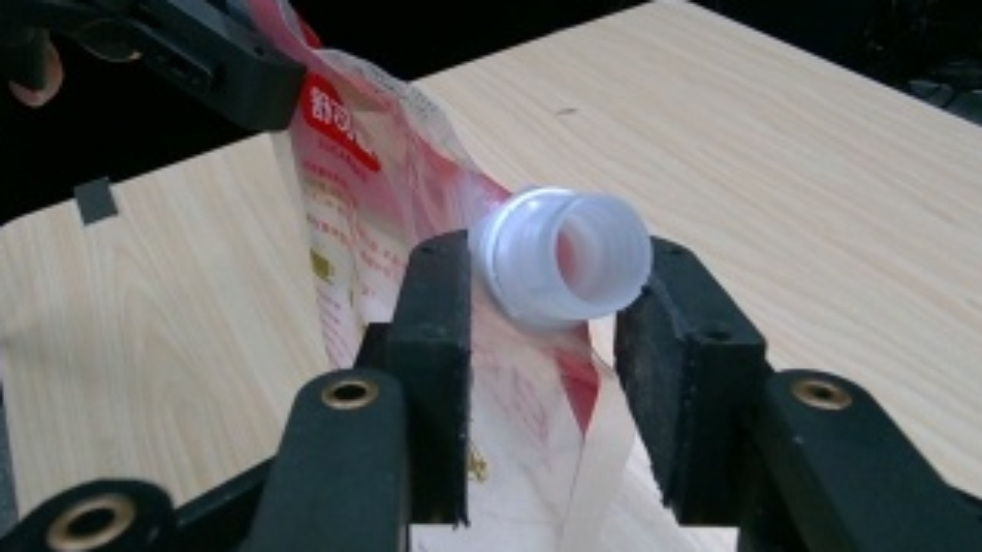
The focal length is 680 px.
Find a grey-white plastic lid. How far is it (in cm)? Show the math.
Position in the image: (559, 243)
Edges: (546, 188), (579, 320)
Size in the image = √((579 - 546)² + (320 - 188)²) = 136 px
Physical size ≈ 1.7 cm
Distance from the camera = focal length × physical size / size in the image = 680 × 1.7 / 136 = 8.5 cm
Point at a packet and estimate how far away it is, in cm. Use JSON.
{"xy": [391, 184], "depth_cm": 15.8}
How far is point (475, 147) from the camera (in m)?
0.465
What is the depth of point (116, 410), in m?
0.314
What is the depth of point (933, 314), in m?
0.340
